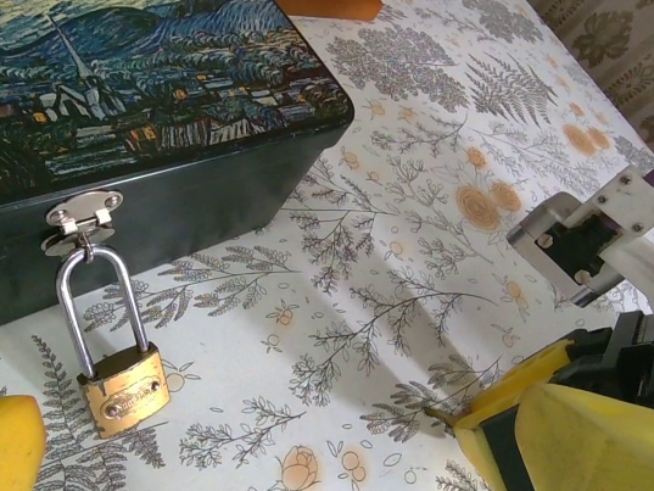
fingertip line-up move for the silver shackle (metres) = left by 0.059 and up by 0.002
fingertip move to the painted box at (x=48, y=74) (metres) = left by 0.071, up by 0.054 and forward by 0.085
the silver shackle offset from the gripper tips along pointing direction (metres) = 0.066
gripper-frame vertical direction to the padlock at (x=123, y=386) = down
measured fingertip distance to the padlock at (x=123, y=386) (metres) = 0.096
